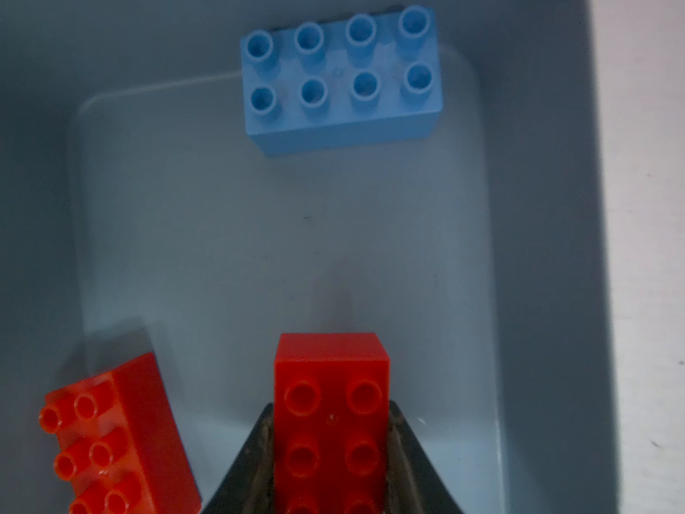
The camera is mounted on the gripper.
[request] distance camera the red oblong lego brick at (x=331, y=401)
[cm]
[reply] about 7.9 cm
[request] What's the z-distance of the light blue brick at (x=342, y=76) from the camera? [cm]
[reply] about 9.0 cm
[request] Say the depth of the blue-grey tray at (x=1, y=223). [cm]
[reply] about 9.7 cm
[request] Camera distance of the surface at (x=38, y=417)? [cm]
[reply] about 10.3 cm
[request] Camera distance of the surface at (x=439, y=305)? [cm]
[reply] about 11.1 cm
[request] At what distance from the camera does the surface at (x=203, y=464) appear? [cm]
[reply] about 12.0 cm
[request] What is the depth value of the surface at (x=50, y=37)? [cm]
[reply] about 9.2 cm
